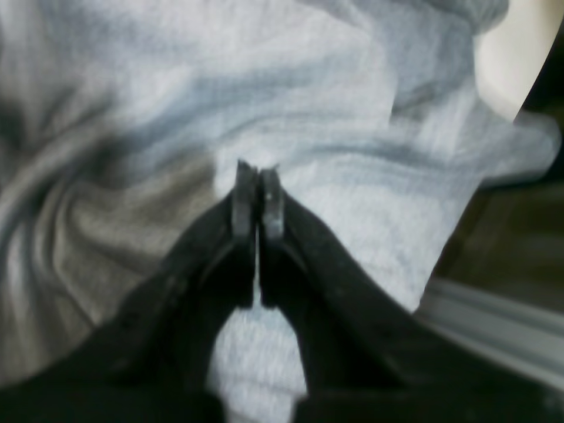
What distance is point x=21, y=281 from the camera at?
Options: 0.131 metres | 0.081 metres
0.131 metres
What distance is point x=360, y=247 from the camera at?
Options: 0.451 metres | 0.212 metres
0.212 metres
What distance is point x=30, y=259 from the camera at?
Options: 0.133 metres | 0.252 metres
0.133 metres
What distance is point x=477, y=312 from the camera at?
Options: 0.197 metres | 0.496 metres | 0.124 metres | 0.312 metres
0.312 metres
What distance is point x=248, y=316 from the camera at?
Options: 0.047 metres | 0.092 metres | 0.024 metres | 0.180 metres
0.180 metres
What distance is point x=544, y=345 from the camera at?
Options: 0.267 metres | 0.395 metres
0.267 metres
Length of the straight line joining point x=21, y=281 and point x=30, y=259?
0.010 metres
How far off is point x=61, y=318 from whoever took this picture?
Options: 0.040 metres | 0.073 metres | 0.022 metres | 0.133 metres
0.133 metres
